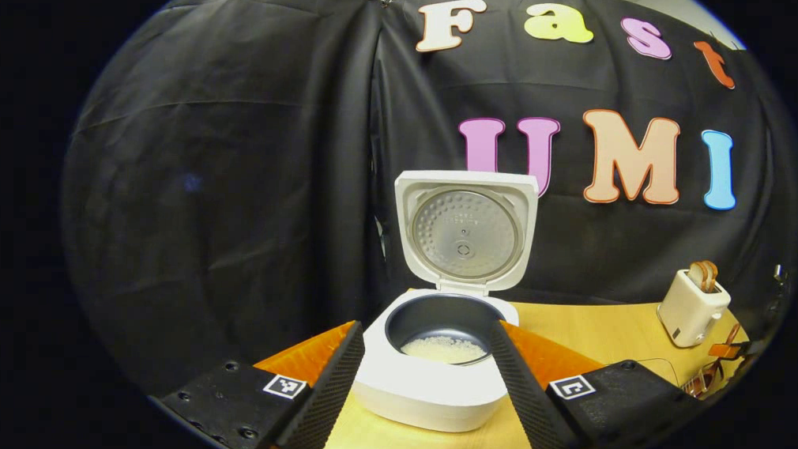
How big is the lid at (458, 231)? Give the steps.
Actual size ≈ 22.2 cm
Edge pixels: (400, 228), (531, 235)
Apparent size = √((531 − 400)² + (235 − 228)²) = 131 px
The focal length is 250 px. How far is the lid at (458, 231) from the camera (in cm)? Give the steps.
Depth = focal length × actual size ÷ apparent size = 250 × 22.2 ÷ 131 = 42.4 cm
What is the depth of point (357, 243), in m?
0.74
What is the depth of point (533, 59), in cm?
56.4
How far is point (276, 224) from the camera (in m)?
0.53
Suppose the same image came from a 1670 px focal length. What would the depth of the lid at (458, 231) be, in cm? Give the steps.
Depth = focal length × actual size ÷ apparent size = 1670 × 22.2 ÷ 131 = 283.0 cm
